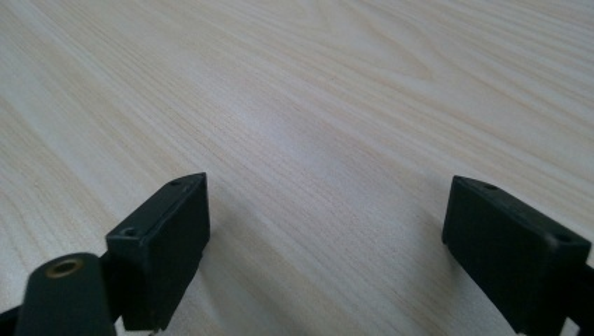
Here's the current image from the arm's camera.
### Please report the distance between the lens and point (188, 171). Round it. Tell me briefly.
0.11 meters or so.

### Give me the depth of point (318, 81). Round it. Answer in a sentence.
It's about 0.14 meters away.

### Checking: how far is point (569, 186) from point (318, 81)? Round it. Tell me briefly.
0.10 meters or so.

### What is the depth value of point (443, 256)? Round it. Answer in a sentence.
The camera is 0.10 meters from point (443, 256).

### Which of the two, point (569, 186) or point (456, 247), is further from the camera? Answer in a sentence.
My answer is point (569, 186).

